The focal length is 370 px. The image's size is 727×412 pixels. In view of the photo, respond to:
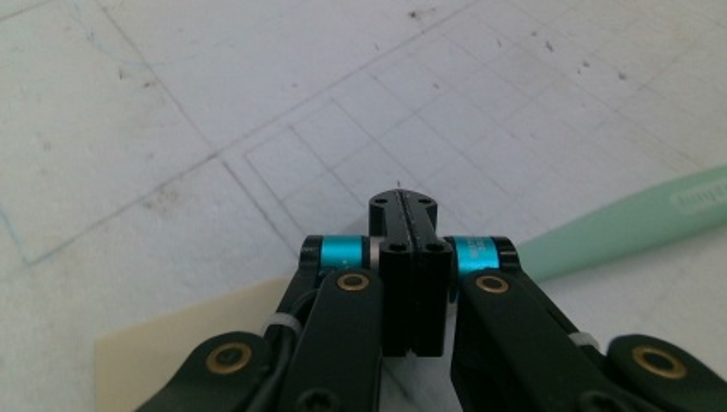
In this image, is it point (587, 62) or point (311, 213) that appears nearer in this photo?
point (311, 213)

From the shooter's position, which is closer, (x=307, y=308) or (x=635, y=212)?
(x=307, y=308)

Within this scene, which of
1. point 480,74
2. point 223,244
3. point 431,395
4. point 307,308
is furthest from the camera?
point 480,74

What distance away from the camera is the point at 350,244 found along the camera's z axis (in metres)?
0.08

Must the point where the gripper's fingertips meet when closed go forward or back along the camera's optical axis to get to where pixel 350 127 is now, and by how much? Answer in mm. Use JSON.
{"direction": "forward", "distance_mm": 22}

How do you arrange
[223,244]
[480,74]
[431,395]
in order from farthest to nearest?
[480,74], [223,244], [431,395]

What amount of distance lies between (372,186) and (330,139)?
2.4 cm

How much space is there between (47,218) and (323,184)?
0.290 feet

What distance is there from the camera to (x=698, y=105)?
140 millimetres

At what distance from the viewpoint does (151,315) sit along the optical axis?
10.3 centimetres

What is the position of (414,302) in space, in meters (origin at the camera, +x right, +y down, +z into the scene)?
(0.010, 0.020, 0.077)

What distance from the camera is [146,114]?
0.453 feet

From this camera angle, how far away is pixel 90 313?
0.10 metres

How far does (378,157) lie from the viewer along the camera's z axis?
129 millimetres

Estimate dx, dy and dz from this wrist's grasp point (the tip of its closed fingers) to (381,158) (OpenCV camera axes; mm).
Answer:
(-3, -24, 15)

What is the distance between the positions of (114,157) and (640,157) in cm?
18.4

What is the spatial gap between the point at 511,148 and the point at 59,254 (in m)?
0.15

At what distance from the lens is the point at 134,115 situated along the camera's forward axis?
0.452 feet

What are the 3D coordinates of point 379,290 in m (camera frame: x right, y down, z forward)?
(0.003, 0.015, 0.067)

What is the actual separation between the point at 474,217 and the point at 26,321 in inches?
5.21

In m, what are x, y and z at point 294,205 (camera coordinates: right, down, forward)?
(-0.022, 0.000, 0.120)

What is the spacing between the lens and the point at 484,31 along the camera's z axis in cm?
16.1

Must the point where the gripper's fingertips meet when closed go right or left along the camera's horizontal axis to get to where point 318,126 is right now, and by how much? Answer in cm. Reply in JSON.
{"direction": "left", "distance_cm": 2.6}

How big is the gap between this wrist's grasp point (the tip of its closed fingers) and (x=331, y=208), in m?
0.02

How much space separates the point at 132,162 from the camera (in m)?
0.13

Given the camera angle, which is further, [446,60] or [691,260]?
[446,60]

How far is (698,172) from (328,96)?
0.13 meters
